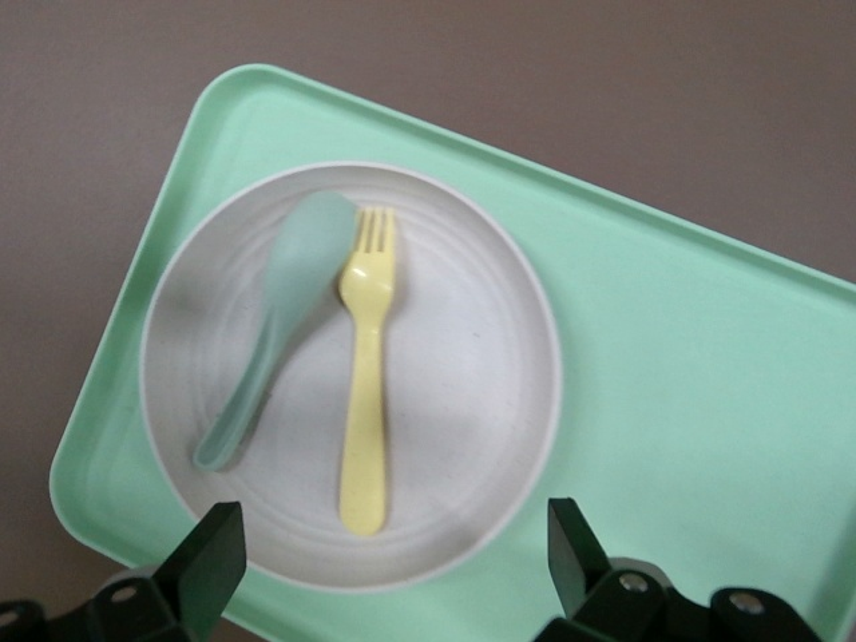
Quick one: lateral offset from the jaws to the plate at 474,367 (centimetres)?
right 3.2 cm
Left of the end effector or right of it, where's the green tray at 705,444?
right
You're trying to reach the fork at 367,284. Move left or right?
left
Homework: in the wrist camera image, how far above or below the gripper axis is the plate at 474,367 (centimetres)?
up 2.8 cm
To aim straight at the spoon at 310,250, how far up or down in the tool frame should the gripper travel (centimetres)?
up 8.4 cm
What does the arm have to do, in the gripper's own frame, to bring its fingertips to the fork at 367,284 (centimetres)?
left 1.9 cm; up 6.8 cm; forward 9.0 cm
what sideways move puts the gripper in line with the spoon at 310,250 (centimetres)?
left 4.4 cm
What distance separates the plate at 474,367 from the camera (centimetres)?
about 25.0 cm
